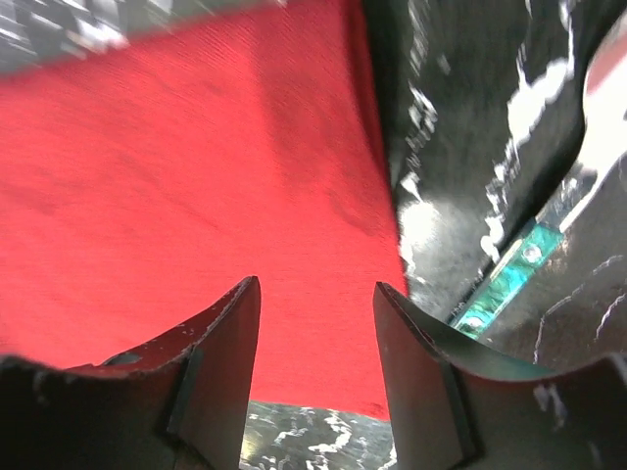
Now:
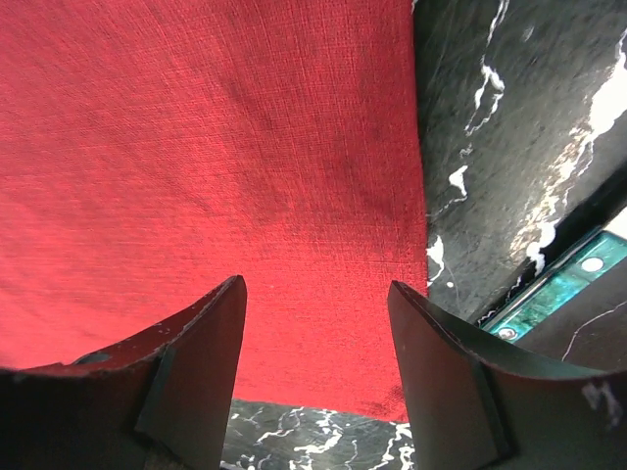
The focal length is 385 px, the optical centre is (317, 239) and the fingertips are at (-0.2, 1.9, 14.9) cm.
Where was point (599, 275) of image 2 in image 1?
[540, 262]
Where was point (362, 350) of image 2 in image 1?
[357, 351]
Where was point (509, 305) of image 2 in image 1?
[473, 295]
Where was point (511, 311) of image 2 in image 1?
[474, 301]
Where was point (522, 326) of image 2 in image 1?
[486, 314]
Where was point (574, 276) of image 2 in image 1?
[520, 264]
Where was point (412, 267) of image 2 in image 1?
[391, 268]
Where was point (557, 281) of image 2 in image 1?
[506, 270]
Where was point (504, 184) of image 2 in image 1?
[449, 187]
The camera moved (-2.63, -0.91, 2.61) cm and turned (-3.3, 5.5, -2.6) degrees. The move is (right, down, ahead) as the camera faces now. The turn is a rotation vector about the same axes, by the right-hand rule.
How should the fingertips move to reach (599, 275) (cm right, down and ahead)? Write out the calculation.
Match in image 1: (540, 262)
Lens distortion: small
With the camera's turn undone = (540, 262) rotated by (3.3, -5.5, 2.6) degrees = (492, 248)
Shift in x = 492 - 599 = -107 px
Pixels from centre = 492 - 317 = 175 px
Depth = (focal length × move right - pixels from centre × move ahead) / shift = (385 × (-2.63) - 175 × 2.61) / (-107) = (-1012.55 - 456.75) / (-107) = -1469.3 / (-107) = 13.7 cm
Right of the camera ≈ 10.2 cm
Down from the camera ≈ 1.3 cm
From the fingertips = (right, down, depth) - fingertips = (10.2, 1.3, 13.7) - (-0.2, 1.9, 14.9) = (10.4, -0.6, -1.2) cm
If I closed now, would that point be between the fingertips? no
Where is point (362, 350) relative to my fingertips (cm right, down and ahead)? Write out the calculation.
Match in image 1: (357, 351)
Lens distortion: small
With the camera's turn undone = (357, 351) rotated by (3.3, -5.5, 2.6) degrees = (315, 328)
Shift in x = 315 - 362 = -47 px
Pixels from centre = 315 - 317 = -2 px
Depth = (focal length × move right - pixels from centre × move ahead) / shift = (385 × (-2.63) - (-2) × 2.61) / (-47) = (-1012.55 - (-5.22)) / (-47) = -1007.33 / (-47) = 21.4 cm
Right of the camera = (x - centre x) × depth / focal length = (362 - 317) × 21.4 / 385 = 2.5 cm
Down from the camera = (y - centre y) × depth / focal length = (350 - 239) × 21.4 / 385 = 6.2 cm
From the fingertips = (right, down, depth) - fingertips = (2.5, 6.2, 21.4) - (-0.2, 1.9, 14.9) = (2.7, 4.3, 6.5) cm
If I closed now, would that point be between the fingertips? no
